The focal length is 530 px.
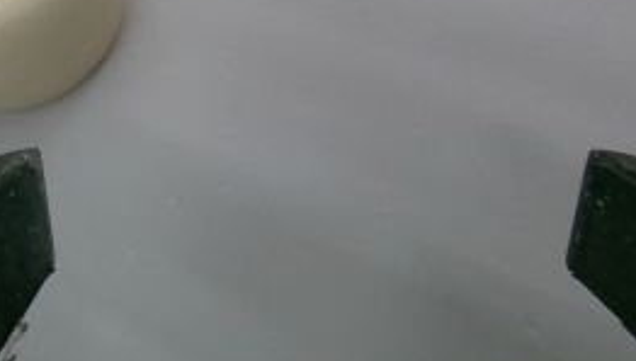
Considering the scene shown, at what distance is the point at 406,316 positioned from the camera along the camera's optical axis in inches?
4.71

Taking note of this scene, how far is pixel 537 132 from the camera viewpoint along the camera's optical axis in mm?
136

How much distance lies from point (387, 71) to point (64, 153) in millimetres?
88

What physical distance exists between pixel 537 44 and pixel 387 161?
54mm

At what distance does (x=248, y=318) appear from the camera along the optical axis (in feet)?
0.390

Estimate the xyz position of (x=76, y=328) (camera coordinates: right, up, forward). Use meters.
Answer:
(-0.055, -0.034, 0.117)

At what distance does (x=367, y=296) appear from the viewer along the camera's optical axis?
121 mm

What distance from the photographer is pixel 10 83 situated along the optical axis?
122 millimetres

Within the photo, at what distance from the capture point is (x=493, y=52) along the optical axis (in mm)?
144

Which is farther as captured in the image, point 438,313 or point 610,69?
point 610,69

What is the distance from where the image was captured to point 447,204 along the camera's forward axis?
12.9cm

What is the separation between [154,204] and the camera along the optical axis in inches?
5.03

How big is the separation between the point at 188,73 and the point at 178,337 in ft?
0.226

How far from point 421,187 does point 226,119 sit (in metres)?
0.052

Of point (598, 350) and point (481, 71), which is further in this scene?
point (481, 71)

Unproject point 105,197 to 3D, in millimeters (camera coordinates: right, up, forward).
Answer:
(-53, -4, 128)

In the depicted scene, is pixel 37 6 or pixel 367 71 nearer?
pixel 37 6

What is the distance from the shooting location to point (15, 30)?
4.42 inches

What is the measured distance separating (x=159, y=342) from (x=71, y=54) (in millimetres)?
74

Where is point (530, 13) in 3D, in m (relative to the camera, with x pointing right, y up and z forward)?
(0.058, 0.047, 0.149)

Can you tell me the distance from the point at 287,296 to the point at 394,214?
32 mm
